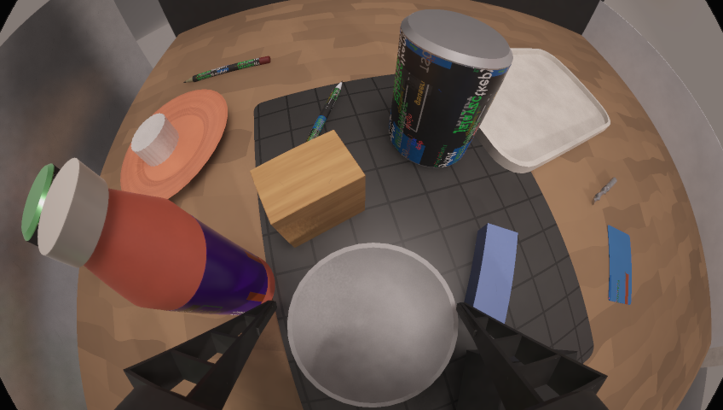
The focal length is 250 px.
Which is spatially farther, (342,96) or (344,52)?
(344,52)

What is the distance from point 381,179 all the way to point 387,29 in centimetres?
26.9

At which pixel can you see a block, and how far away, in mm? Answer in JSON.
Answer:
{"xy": [310, 188], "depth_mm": 138}

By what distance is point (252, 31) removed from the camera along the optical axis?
327mm

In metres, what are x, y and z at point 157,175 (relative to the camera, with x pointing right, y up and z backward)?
(-0.222, 0.032, -0.206)

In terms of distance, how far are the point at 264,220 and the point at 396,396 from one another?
0.157 metres

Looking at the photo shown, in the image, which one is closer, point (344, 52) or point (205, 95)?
point (205, 95)

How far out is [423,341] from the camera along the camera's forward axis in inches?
5.61

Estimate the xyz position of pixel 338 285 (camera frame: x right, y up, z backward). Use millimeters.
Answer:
(-15, -53, -159)

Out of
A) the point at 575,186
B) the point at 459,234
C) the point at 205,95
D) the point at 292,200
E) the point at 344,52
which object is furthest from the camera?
the point at 344,52

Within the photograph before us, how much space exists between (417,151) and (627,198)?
314mm

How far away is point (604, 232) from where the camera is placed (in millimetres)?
180

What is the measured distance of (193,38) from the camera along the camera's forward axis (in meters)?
0.347

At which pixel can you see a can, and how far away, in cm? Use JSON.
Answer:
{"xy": [444, 84], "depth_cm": 12.4}

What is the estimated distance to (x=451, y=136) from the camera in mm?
162

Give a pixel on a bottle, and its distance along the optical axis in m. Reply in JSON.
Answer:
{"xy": [148, 248], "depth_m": 0.058}

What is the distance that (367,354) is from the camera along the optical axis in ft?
0.473

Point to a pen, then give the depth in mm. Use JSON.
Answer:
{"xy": [325, 113], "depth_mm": 221}

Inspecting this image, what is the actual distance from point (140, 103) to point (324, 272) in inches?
16.40

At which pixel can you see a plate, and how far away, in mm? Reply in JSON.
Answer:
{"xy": [190, 151], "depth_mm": 216}

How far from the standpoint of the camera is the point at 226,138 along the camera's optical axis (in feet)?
0.740

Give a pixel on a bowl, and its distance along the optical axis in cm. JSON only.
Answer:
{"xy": [373, 325], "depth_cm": 15.2}

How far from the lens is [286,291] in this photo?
0.165 metres
